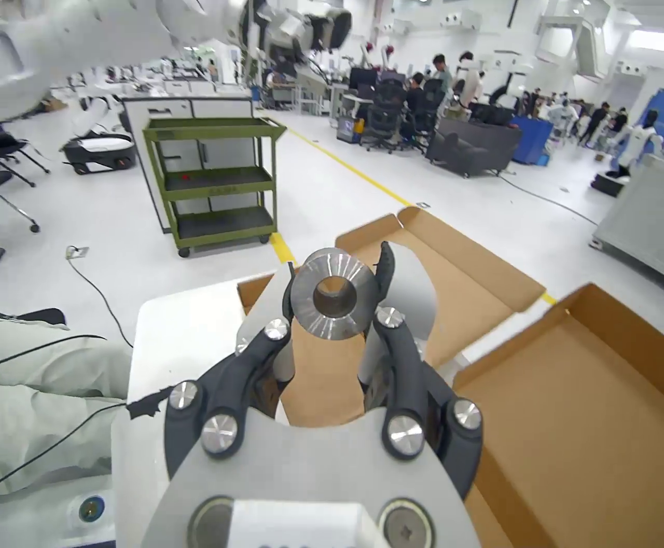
Prompt: quick q: the surface at (490, 25) farther from cam than the silver hollow cylinder near (333, 299)? Write 1 for yes and 0 for no.
Response: 1

Prompt: Can you tell how far the surface at (194, 108) is from the camera (centimeters)?
Response: About 136.5 cm

Prompt: am i right that the surface at (109, 54) is further from camera than the surface at (355, 190)
Write 1 for yes and 0 for no.
Response: 0

